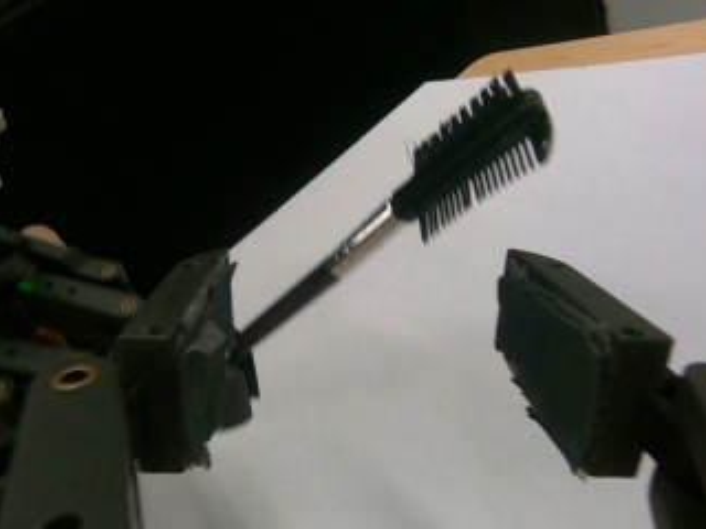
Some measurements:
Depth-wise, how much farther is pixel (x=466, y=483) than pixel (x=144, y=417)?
5 in
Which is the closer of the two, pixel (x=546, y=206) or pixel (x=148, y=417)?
Pixel (x=148, y=417)
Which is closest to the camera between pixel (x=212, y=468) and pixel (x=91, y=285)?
Pixel (x=91, y=285)
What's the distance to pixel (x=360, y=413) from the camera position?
10 in
